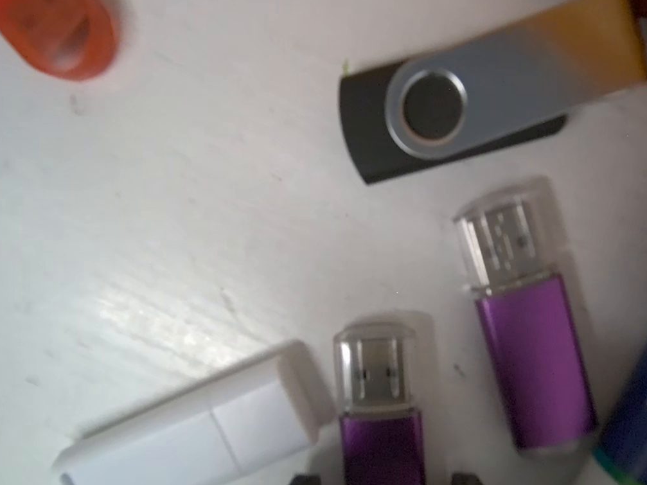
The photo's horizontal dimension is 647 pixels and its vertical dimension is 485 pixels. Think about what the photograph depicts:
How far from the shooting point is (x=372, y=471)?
88 mm

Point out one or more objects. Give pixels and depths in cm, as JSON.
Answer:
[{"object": "purple usb flash drive", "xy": [379, 444], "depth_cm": 8.7}, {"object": "black swivel drive", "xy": [477, 97], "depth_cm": 7.4}]

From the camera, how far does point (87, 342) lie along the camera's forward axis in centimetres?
10.3

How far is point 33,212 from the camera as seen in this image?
101 mm

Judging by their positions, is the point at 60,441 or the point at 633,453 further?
the point at 60,441

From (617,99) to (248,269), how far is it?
3.20 inches

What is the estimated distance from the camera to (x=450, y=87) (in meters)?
0.075

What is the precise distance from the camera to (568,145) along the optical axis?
8.1 cm

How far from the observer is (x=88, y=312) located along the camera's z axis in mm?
103

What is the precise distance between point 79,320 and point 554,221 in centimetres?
10.5

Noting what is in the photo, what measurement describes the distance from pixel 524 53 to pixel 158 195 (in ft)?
0.253

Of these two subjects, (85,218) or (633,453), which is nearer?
(633,453)

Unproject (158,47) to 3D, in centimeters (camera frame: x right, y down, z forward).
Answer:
(-3.3, -3.7, 9.3)

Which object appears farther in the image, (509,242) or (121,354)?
(121,354)

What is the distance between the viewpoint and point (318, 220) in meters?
0.093

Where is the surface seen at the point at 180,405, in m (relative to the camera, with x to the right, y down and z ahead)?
(-0.029, 0.032, 0.094)

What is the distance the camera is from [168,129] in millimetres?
95

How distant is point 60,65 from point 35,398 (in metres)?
0.070
